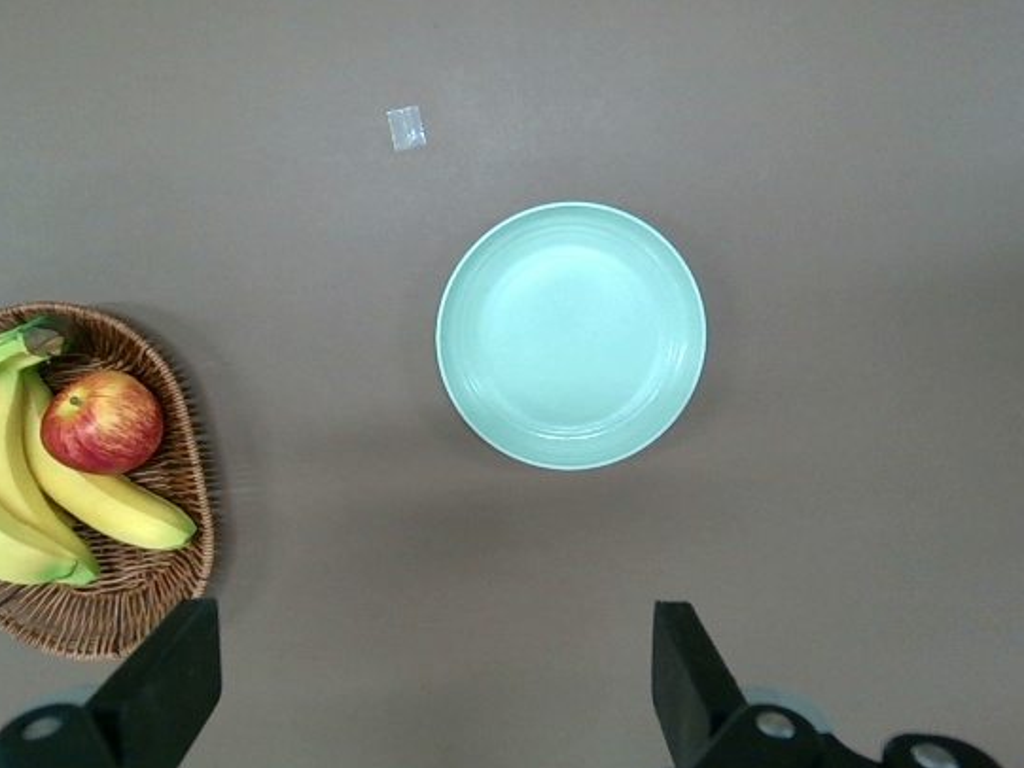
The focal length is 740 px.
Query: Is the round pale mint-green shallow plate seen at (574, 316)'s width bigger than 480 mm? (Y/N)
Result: N
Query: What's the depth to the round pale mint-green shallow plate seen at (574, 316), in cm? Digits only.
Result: 55.7
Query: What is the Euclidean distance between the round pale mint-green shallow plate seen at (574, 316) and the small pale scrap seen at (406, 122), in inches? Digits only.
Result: 7.6
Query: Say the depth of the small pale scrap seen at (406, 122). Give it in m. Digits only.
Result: 0.546
